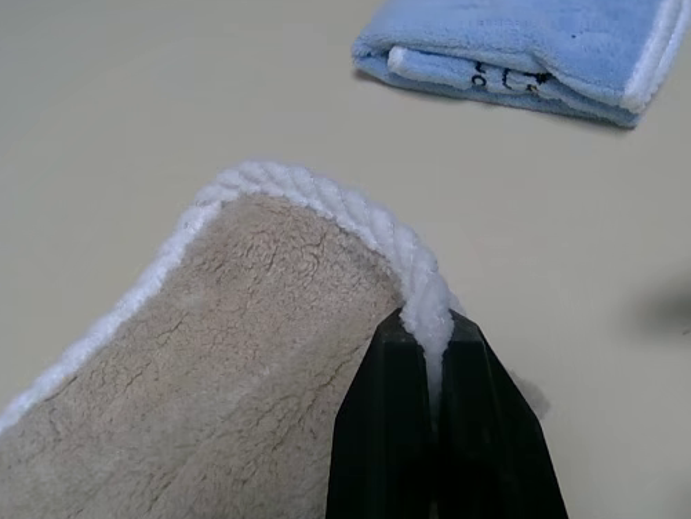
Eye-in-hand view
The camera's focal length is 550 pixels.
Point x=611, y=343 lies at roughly 19.8 centimeters from the camera.
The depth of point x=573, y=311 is 20.9 centimeters.
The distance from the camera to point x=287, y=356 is 16.7 centimeters.
